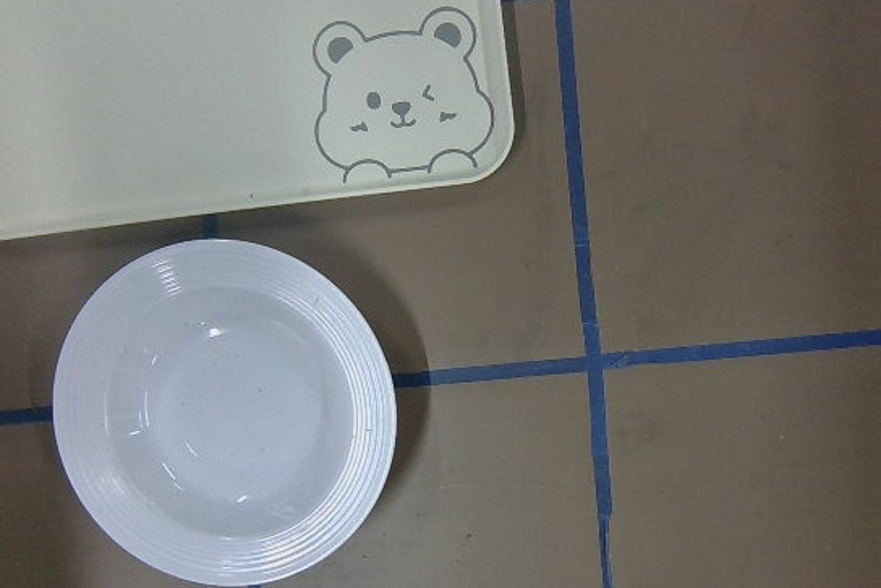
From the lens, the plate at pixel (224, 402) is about 50.5 centimetres away.
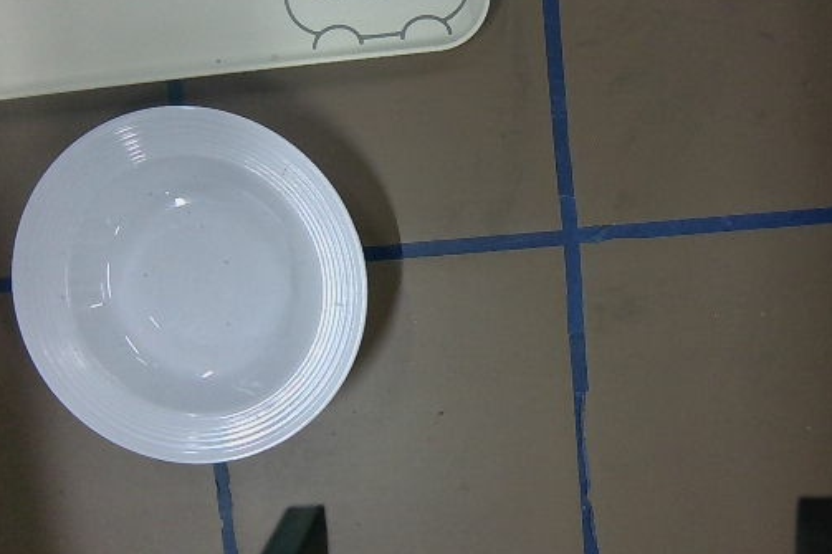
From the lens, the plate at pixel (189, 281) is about 50.1 centimetres away.
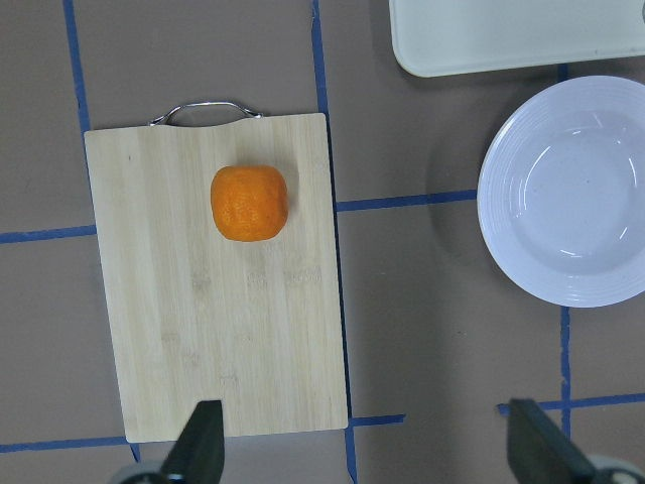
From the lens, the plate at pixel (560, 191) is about 47.5 centimetres away.
